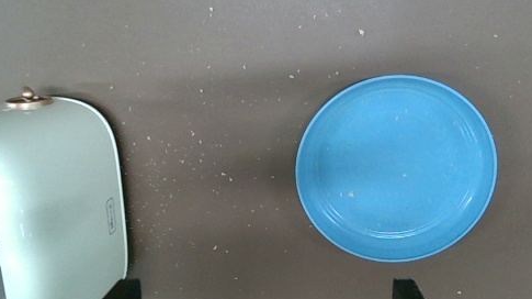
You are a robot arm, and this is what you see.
> To reach the toaster seen at 34,251, which way would the blue plate seen at 397,154 need to slide across the image, right or left?
left
> The toaster seen at 34,251 won't move. To reach it, does the blue plate seen at 397,154 go up or down in the image?
down
